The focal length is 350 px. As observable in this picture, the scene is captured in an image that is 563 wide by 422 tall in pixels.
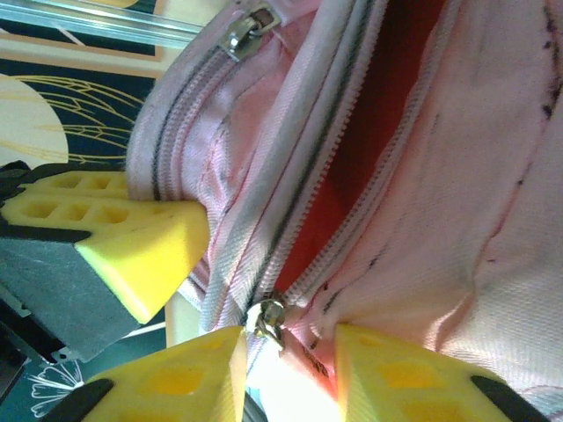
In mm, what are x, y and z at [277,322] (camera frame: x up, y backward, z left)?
(-27, -87, 1)

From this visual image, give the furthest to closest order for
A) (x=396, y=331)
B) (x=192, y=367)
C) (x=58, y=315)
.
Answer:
(x=58, y=315) → (x=396, y=331) → (x=192, y=367)

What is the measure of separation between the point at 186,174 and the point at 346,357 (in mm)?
72

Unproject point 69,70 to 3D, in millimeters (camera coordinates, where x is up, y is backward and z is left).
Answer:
(268, -640, 395)

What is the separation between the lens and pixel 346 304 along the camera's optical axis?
0.090 metres

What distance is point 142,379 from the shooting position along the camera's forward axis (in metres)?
0.065

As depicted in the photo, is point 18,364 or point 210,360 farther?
point 18,364

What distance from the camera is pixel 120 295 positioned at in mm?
105

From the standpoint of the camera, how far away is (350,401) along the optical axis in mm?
71

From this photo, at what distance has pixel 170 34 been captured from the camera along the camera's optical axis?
70.2cm

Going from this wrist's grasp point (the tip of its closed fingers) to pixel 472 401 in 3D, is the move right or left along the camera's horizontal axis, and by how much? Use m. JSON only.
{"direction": "right", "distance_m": 0.029}

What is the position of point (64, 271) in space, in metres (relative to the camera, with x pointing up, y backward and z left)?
(-0.017, -0.101, 0.064)

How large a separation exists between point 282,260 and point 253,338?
22mm

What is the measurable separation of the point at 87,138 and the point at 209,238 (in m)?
0.653

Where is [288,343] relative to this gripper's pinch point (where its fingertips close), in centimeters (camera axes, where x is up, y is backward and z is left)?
(0.2, 0.4, 0.0)

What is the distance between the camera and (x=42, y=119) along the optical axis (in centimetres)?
62.3

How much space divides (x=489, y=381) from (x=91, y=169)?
14.2 cm

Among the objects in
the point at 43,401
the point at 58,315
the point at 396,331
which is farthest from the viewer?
the point at 43,401

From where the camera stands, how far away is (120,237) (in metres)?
0.100

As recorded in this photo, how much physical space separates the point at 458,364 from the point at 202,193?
83 mm

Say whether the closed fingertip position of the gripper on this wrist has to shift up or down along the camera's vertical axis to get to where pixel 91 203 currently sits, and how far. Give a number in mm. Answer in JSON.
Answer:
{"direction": "up", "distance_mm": 38}

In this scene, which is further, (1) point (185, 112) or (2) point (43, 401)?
(2) point (43, 401)

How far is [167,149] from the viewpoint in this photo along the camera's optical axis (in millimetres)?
108

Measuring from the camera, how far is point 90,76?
65.6 cm

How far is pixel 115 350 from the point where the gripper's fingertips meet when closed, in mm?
714

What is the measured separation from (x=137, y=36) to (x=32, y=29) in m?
0.174

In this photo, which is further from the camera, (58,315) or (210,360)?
(58,315)
